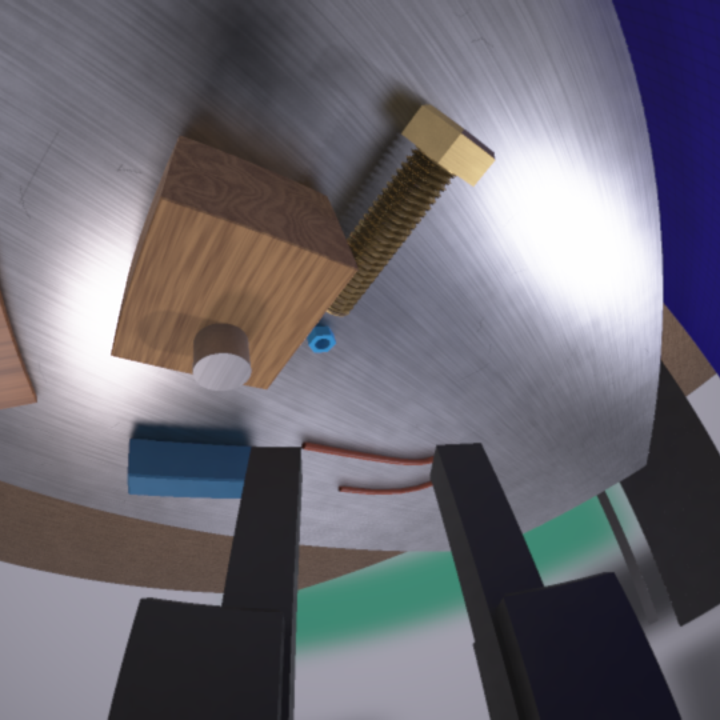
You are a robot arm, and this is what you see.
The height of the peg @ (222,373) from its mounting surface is 0.013 m.
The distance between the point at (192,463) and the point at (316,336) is 0.130 m.
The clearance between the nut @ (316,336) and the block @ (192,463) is 0.110 m.
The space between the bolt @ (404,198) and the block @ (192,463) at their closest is 0.151 m.
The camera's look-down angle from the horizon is 37 deg.
